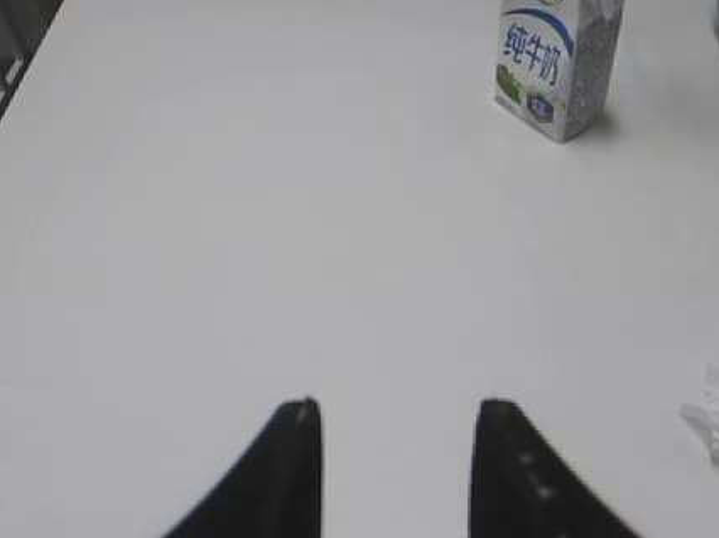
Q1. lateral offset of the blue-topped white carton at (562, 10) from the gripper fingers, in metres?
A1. Right: 0.096 m.

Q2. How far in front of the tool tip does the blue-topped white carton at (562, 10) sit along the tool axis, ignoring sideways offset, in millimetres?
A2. 375 mm.

